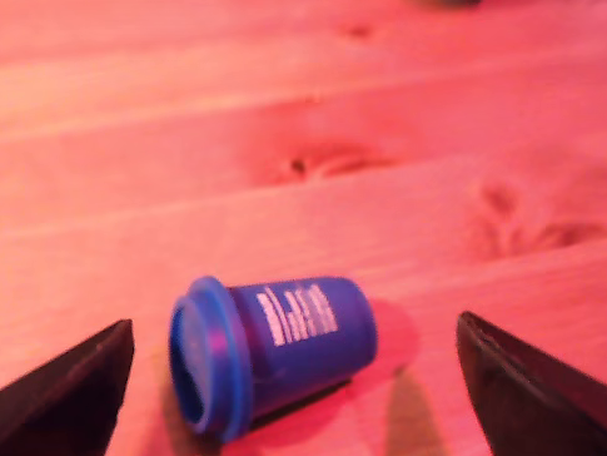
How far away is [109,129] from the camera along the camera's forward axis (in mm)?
206

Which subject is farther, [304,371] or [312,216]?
[312,216]

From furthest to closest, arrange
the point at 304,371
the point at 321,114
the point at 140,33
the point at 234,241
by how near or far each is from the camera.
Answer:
the point at 140,33
the point at 321,114
the point at 234,241
the point at 304,371

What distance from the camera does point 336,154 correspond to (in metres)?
0.205

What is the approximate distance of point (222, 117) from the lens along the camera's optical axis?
0.706ft

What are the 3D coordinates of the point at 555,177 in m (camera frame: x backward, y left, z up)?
(-0.205, -0.088, 0.018)

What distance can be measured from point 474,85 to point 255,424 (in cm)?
16.8

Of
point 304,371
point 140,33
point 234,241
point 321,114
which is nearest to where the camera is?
point 304,371

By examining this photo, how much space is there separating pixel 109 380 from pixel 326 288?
2.08 inches

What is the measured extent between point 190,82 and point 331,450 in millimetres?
155

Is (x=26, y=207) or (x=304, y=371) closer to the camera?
(x=304, y=371)

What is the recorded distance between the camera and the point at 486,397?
0.374 feet

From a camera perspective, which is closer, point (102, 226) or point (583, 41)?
point (102, 226)

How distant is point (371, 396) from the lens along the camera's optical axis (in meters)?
0.146

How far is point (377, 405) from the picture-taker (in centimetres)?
14.5

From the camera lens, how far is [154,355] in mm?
149

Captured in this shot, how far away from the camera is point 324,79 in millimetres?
235

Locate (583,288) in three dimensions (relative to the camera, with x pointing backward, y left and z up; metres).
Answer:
(-0.173, -0.082, -0.018)

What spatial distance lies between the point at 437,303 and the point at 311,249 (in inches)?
1.58

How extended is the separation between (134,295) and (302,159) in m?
0.077

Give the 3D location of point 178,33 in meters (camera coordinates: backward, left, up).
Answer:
(-0.252, 0.057, 0.089)

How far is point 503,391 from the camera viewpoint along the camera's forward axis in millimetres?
107

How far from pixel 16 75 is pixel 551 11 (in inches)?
9.85
